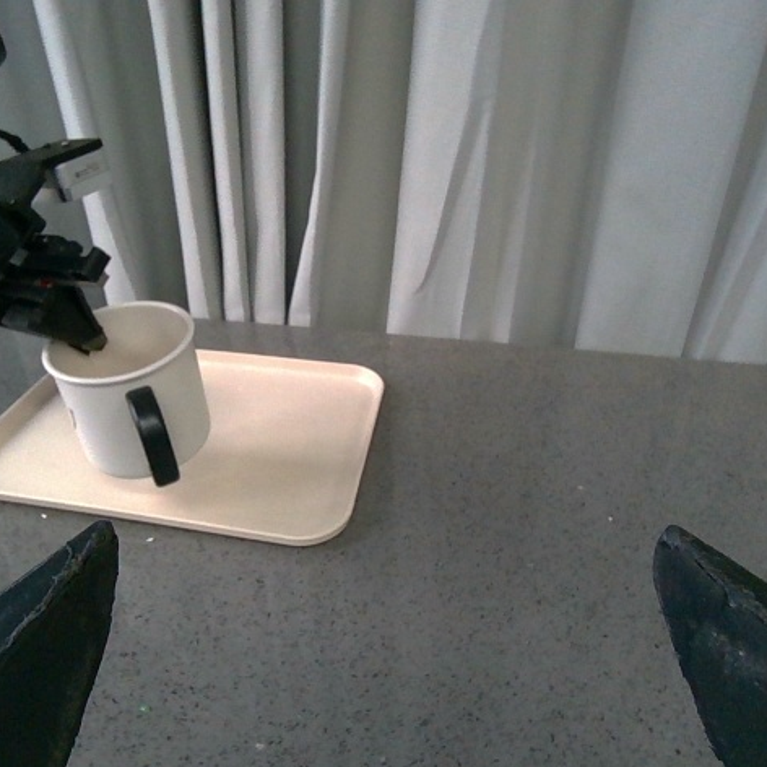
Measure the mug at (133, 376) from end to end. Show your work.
Real span ≈ 12.9 cm
Endpoints: (102, 309), (180, 476)
Span in the image = √((180 - 102)² + (476 - 309)²) = 184 px
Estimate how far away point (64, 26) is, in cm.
57.0
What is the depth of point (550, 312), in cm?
65.1
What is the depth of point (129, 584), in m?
0.401
